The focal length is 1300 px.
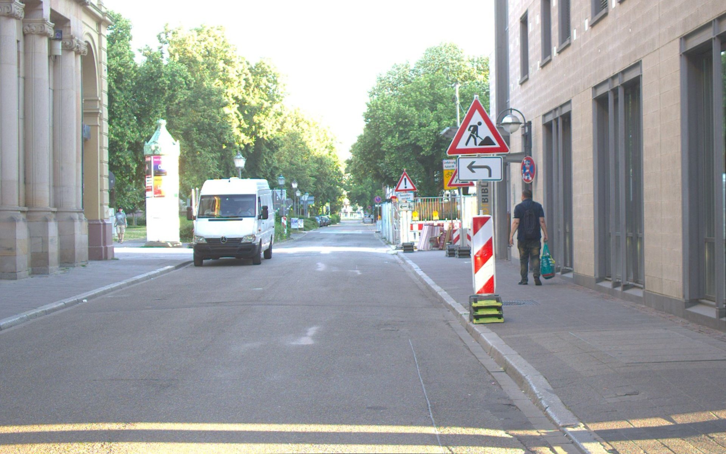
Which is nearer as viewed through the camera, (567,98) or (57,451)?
(57,451)

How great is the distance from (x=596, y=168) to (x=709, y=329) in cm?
823

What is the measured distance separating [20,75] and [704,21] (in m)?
16.6

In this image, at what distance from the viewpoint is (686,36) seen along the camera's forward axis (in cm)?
1614

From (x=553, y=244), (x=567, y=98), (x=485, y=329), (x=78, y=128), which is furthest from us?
(x=78, y=128)

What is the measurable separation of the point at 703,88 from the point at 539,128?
43.2 ft

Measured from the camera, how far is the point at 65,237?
30753mm

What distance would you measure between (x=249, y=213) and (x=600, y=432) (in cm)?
2927

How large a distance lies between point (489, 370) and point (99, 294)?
1246cm

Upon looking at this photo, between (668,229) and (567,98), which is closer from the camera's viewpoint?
(668,229)

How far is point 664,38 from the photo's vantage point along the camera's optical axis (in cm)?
1735

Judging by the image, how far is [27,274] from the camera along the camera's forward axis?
89.7 ft

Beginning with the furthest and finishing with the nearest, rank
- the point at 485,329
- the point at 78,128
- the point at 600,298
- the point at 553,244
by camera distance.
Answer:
the point at 78,128, the point at 553,244, the point at 600,298, the point at 485,329

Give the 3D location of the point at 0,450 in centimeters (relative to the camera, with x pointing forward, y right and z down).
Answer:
(841, -234, 147)

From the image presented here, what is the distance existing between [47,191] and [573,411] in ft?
73.2

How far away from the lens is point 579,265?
2566 centimetres

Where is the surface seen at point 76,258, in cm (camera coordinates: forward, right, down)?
(3304, -723, 91)

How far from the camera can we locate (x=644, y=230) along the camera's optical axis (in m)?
19.5

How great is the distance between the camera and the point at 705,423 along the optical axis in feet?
29.9

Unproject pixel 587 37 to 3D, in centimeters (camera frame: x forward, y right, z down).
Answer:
(2356, 412, -334)

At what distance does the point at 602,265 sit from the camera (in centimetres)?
2207

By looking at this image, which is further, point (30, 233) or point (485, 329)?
point (30, 233)

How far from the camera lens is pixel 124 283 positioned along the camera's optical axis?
88.3 ft
